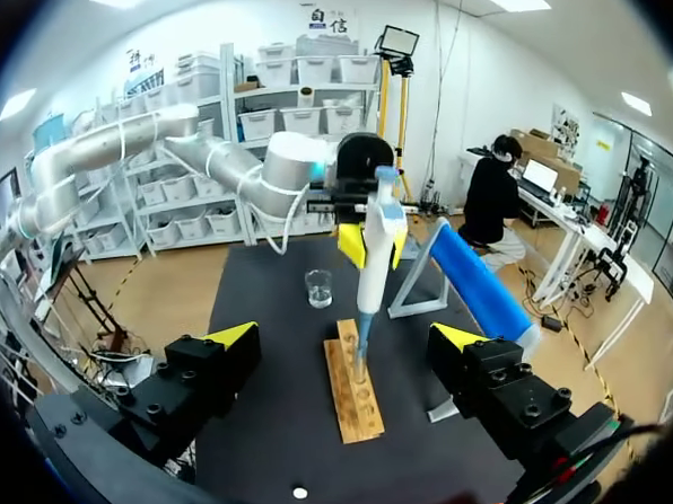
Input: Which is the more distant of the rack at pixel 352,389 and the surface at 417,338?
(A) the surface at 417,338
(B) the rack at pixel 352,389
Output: A
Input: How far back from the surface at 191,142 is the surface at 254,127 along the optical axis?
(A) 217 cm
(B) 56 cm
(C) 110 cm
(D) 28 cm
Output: C
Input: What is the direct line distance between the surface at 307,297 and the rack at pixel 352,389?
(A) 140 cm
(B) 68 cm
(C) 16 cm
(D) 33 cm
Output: D
